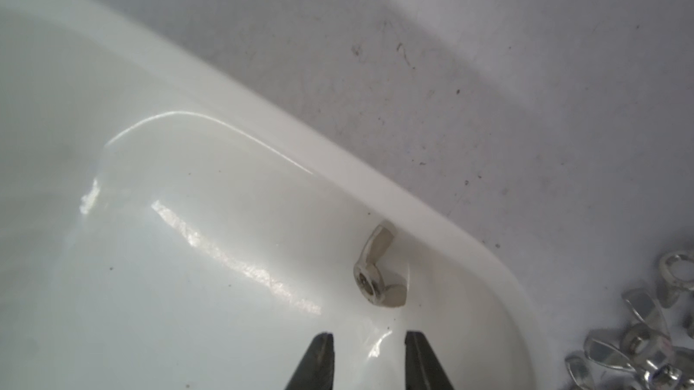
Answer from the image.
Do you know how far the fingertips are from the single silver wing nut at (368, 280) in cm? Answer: 3.2
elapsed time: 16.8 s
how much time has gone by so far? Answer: 16.8 seconds
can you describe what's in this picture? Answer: a robot gripper's dark fingertips point at a wing nut in a smooth white container, with more metal wing nuts piled outside it on the right.
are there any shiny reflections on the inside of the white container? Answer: yes, there are a few
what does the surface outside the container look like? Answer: it's a pale, whitish-grey surface with small dark specks and scuffs on it.
